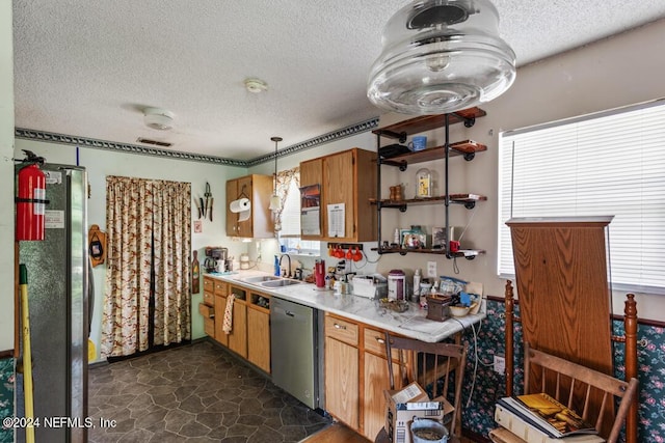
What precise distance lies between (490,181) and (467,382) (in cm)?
141

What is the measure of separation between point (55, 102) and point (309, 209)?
7.30 ft

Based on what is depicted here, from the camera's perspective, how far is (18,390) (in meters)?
1.49

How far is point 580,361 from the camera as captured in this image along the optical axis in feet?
5.33

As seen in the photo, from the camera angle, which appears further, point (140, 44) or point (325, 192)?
point (325, 192)

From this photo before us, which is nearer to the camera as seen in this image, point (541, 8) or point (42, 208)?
point (42, 208)

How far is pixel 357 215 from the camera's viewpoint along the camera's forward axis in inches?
109

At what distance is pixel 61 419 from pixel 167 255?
2383mm

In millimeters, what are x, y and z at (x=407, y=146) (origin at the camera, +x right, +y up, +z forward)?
(628, 624, 2635)

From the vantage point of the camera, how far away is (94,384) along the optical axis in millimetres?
3113

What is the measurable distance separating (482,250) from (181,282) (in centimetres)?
355

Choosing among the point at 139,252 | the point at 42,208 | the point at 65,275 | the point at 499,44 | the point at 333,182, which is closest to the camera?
the point at 499,44

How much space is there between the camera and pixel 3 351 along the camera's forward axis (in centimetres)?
110

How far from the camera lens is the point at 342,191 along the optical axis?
2.88 meters

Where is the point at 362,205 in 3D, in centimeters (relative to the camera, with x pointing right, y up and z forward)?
(26, 14, 279)

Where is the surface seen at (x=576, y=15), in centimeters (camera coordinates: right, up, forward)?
(117, 99, 151)

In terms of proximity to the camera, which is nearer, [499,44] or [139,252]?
[499,44]

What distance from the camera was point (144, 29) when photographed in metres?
1.60

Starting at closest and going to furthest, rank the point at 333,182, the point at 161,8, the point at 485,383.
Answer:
the point at 161,8 → the point at 485,383 → the point at 333,182

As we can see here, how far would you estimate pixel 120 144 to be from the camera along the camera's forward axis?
368 centimetres

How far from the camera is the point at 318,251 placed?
3.65m

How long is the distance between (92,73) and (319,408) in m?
2.90

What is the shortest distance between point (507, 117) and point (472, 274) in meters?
1.08
